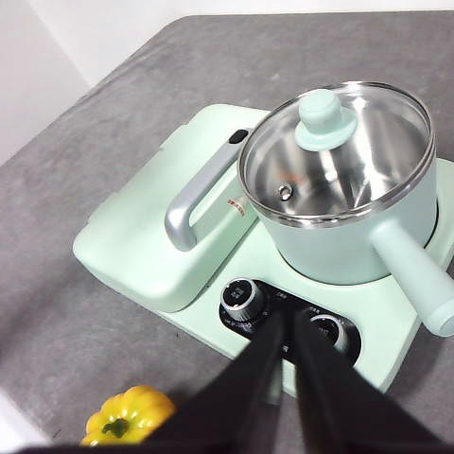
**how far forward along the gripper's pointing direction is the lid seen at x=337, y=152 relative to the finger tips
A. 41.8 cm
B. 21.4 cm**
B. 21.4 cm

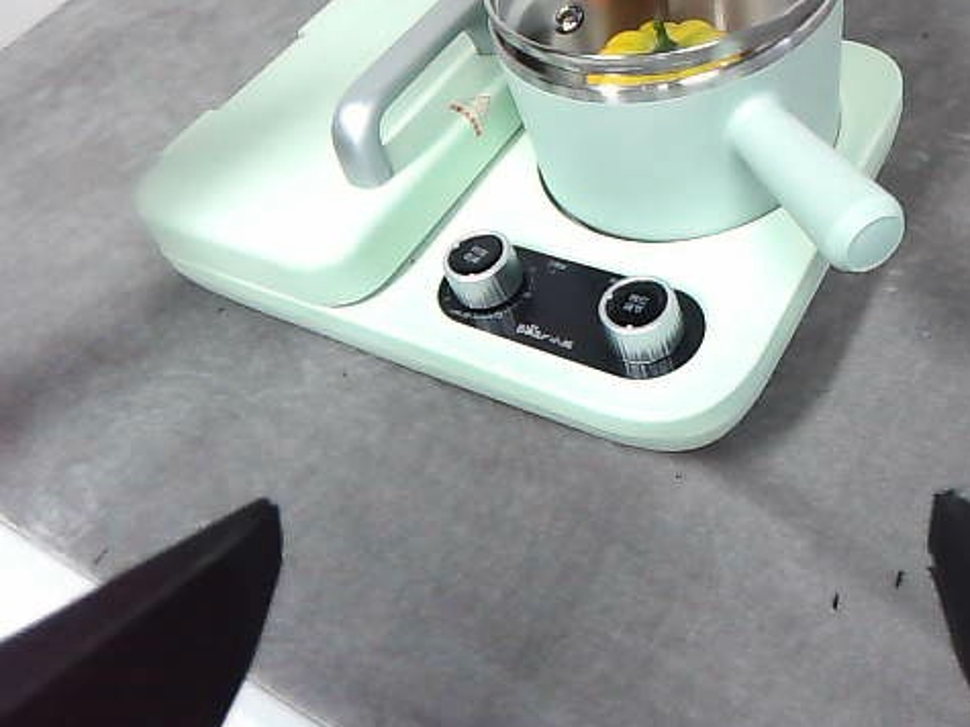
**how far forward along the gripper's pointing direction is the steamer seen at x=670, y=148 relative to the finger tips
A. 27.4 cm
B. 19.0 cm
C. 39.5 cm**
A. 27.4 cm

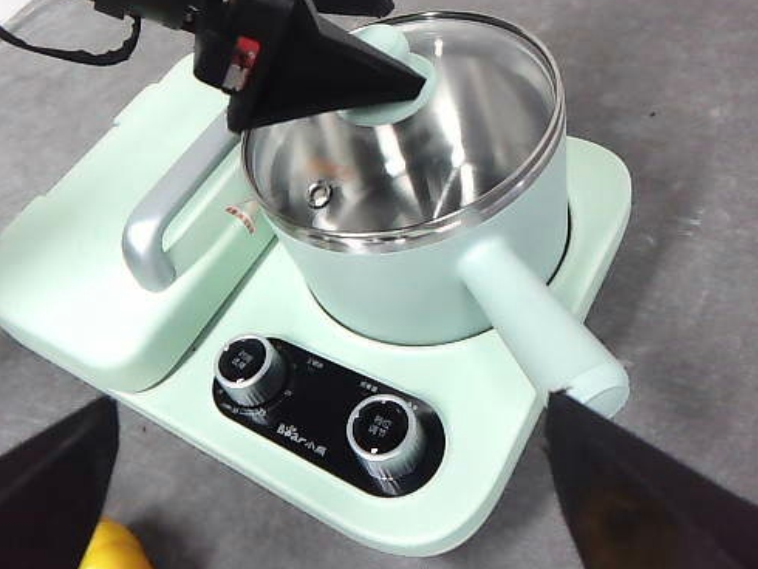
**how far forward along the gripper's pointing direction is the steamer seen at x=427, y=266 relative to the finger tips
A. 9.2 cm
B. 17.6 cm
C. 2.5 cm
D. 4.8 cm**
B. 17.6 cm

